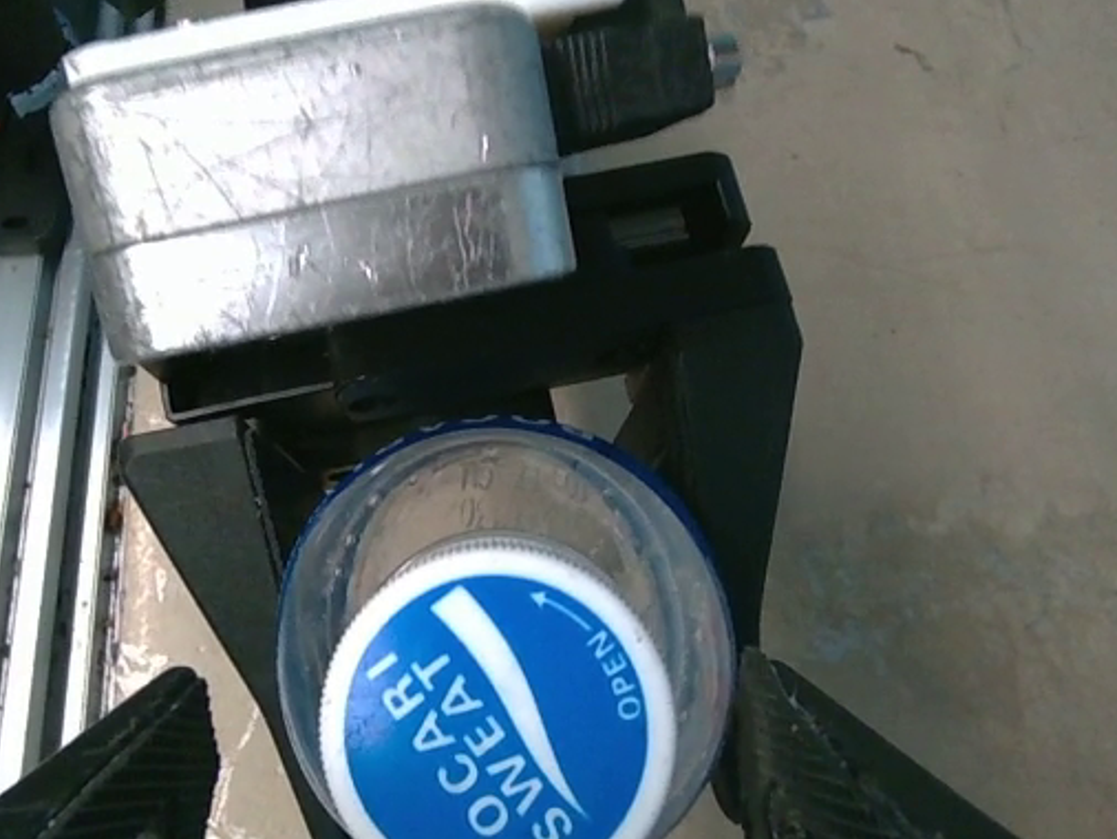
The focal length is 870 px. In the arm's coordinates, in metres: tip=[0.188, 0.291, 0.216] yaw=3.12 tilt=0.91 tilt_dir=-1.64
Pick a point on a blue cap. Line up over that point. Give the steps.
Blue cap: pixel (500, 740)
Spot straight below the gripper: (472, 709)
Gap right in the picture ≈ 0.001 m
Gap up in the picture ≈ -0.005 m
Picture right, in the arm's axes = (cos(yaw), sin(yaw)) = (cos(3.12), sin(3.12)) = (-1.000, 0.022)
Picture up, in the arm's axes = (-sin(yaw), cos(yaw)) = (-0.022, -1.000)
Move = gap right × picture right + gap up × picture up = 0.001 × (-1.000, 0.022) + (-0.005) × (-0.022, -1.000) = (-0.001, 0.005) m
New position = tip + move = (0.188, 0.291) + (-0.001, 0.005) = (0.187, 0.296) m
Length of the move = √((-0.001)² + 0.005²) = 0.005 m
Lined up before moving (within 0.02 m)? 0.005 < 0.02, so yes
